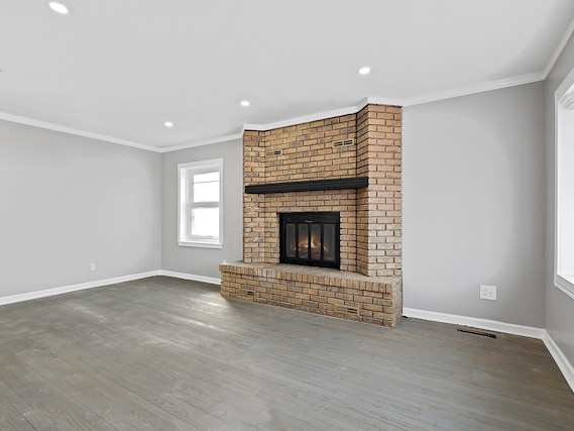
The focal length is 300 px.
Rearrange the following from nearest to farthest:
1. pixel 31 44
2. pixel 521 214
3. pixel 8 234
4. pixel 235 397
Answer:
pixel 235 397, pixel 31 44, pixel 521 214, pixel 8 234

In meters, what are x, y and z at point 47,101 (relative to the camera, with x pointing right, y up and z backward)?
(-2.80, 1.34, -3.38)

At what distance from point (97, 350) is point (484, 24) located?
13.0 feet

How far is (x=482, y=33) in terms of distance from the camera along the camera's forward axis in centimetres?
229

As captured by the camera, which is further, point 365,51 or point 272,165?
point 272,165

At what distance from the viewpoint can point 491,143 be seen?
3126 millimetres

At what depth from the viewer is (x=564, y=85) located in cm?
232

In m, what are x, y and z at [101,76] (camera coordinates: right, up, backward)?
(-1.79, 1.34, -2.80)

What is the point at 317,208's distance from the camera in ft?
13.5

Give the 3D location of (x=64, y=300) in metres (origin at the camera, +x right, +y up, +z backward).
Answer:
(-3.08, -1.17, -3.98)

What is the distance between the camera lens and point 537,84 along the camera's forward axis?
2961mm

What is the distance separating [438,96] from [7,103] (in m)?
4.98

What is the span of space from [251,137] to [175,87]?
4.95ft

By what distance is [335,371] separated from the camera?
88.1 inches

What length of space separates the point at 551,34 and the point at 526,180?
1.27 m

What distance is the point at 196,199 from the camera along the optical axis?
556cm

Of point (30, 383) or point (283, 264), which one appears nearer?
point (30, 383)

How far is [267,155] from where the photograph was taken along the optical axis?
14.7ft

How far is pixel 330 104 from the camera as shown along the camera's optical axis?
3.67 meters

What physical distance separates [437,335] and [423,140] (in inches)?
81.7

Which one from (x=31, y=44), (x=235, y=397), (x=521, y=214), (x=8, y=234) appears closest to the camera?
(x=235, y=397)

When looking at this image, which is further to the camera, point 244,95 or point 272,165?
point 272,165

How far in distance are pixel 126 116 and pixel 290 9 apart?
116 inches
